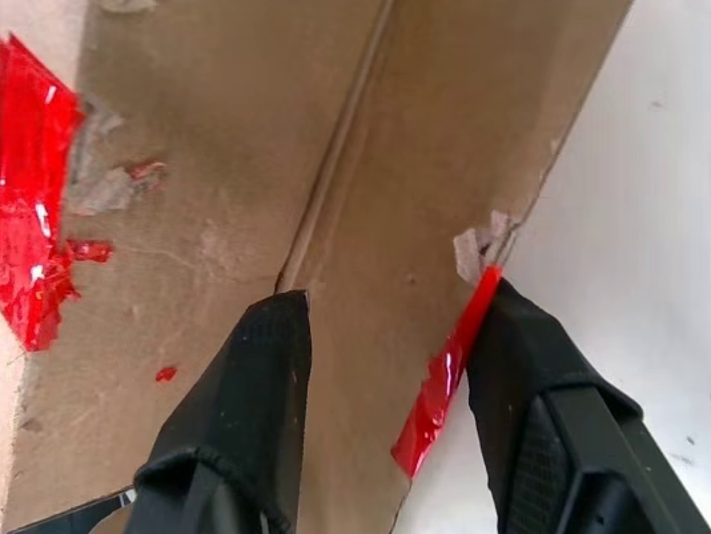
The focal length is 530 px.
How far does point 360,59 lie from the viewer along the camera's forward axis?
0.334ft

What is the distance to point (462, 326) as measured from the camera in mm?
83

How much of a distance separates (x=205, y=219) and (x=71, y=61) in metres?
0.036

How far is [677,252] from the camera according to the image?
0.096 m

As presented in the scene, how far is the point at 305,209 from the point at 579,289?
0.060 m

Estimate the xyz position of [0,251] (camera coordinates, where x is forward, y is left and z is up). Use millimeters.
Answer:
(96, 66, 3)

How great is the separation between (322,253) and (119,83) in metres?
0.061

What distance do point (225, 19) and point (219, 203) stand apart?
3.3 cm

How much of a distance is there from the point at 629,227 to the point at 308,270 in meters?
0.070

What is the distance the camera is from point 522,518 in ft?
0.226

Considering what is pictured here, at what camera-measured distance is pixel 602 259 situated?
0.102 metres

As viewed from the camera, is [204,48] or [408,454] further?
[408,454]

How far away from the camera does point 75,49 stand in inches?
2.63

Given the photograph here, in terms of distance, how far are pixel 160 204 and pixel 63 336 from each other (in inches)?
1.20

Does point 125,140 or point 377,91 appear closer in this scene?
point 125,140

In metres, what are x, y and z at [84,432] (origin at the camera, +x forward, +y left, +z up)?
(0.113, 0.059, -0.036)

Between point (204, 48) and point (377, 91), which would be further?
point (377, 91)

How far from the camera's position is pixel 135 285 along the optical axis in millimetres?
97

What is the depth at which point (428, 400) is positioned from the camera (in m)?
0.097

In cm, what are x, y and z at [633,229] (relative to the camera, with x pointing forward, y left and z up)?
(9.8, -5.3, 0.7)

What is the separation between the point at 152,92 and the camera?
7.6 cm
